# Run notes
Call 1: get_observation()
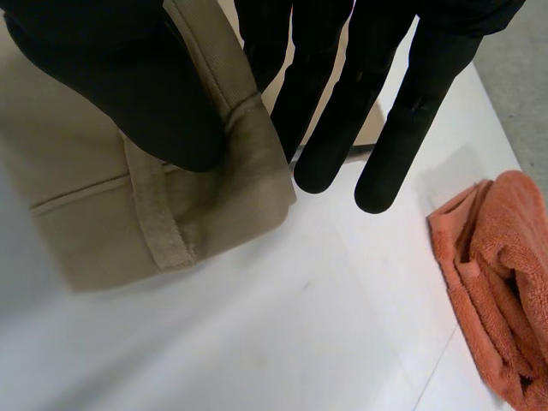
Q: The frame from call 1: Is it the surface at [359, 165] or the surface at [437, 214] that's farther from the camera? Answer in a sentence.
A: Of the surface at [359, 165] and the surface at [437, 214], the more distant from the viewpoint is the surface at [437, 214].
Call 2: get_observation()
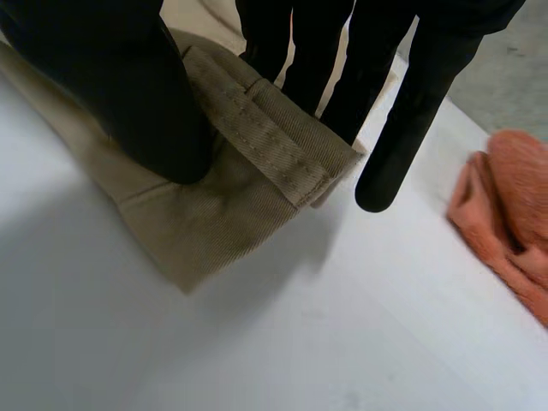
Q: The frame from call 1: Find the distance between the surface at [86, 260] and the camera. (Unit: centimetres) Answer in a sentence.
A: The surface at [86, 260] has a depth from the camera of 15 centimetres.
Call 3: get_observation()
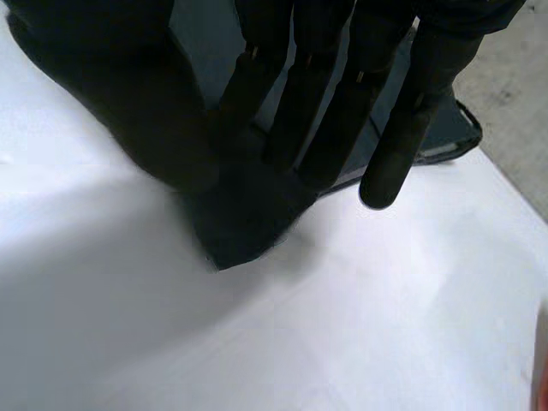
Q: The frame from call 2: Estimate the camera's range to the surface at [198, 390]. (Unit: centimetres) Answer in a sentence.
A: From where the picture was taken, the surface at [198, 390] is about 10 centimetres away.
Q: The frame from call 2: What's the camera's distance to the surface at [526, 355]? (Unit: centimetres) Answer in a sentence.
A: The estimated depth of the surface at [526, 355] from the camera is 21 centimetres.
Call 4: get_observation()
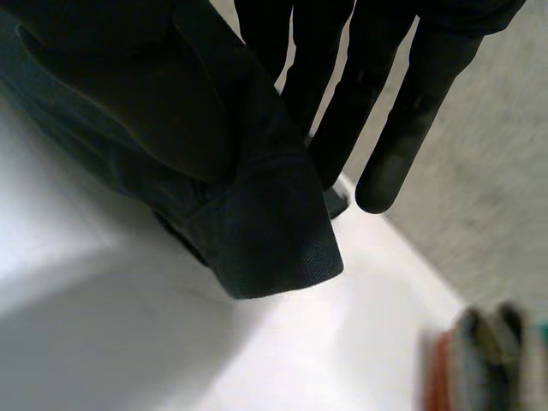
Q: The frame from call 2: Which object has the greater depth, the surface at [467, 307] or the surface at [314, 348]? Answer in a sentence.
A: Between the surface at [467, 307] and the surface at [314, 348], the more distant from the lens is the surface at [467, 307].
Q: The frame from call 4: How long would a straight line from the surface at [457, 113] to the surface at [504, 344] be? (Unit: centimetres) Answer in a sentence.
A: The surface at [457, 113] and the surface at [504, 344] are 41 centimetres apart.
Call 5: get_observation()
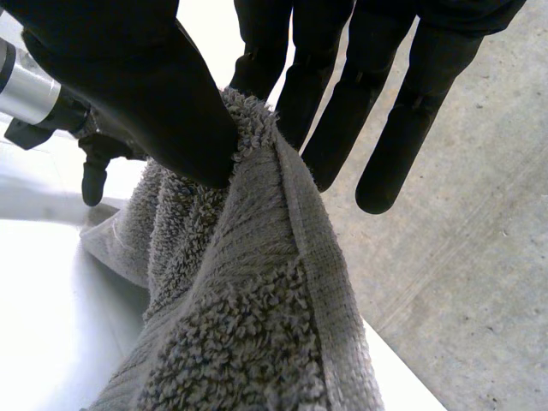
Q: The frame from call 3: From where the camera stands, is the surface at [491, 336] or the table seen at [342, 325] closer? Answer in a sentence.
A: Of the surface at [491, 336] and the table seen at [342, 325], nearest the camera position is the table seen at [342, 325].
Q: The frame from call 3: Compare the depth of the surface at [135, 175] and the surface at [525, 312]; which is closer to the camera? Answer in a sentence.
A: Looking at the surface at [135, 175] and the surface at [525, 312], the camera sits closer to the surface at [135, 175].
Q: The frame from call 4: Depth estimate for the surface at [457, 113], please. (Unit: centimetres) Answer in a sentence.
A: The estimated depth of the surface at [457, 113] from the camera is 57 centimetres.
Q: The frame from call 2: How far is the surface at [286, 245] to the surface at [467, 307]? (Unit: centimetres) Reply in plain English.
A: Straight-line distance, the surface at [286, 245] to the surface at [467, 307]: 13 centimetres.
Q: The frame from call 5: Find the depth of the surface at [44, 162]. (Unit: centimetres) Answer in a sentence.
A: The camera sees the surface at [44, 162] at a depth of 56 centimetres.
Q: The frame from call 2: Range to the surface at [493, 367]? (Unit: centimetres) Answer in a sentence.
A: The photo places the surface at [493, 367] at a depth of 18 centimetres.
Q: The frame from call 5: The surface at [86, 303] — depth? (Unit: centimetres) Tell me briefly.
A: The surface at [86, 303] is at a depth of 38 centimetres.
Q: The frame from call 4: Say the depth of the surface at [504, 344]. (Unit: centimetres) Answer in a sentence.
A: The camera is separated from the surface at [504, 344] by 29 centimetres.
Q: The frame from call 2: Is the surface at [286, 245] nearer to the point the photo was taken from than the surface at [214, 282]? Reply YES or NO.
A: NO
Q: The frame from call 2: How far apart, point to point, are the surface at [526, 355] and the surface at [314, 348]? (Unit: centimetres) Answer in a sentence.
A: The 3D distance between the surface at [526, 355] and the surface at [314, 348] comes to 16 centimetres.
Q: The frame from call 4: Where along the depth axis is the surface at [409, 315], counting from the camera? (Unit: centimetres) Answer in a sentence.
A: The z-distance from the camera to the surface at [409, 315] is 41 centimetres.
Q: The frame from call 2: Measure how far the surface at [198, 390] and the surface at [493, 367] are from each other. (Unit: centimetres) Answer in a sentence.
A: The surface at [198, 390] and the surface at [493, 367] sit about 17 centimetres from each other.
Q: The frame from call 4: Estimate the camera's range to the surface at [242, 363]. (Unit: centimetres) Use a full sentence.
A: The camera's distance to the surface at [242, 363] comes out to 20 centimetres.
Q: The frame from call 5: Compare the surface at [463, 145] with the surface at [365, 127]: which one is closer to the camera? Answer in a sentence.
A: Of the two, the surface at [463, 145] and the surface at [365, 127], the one nearest the camera is the surface at [463, 145].
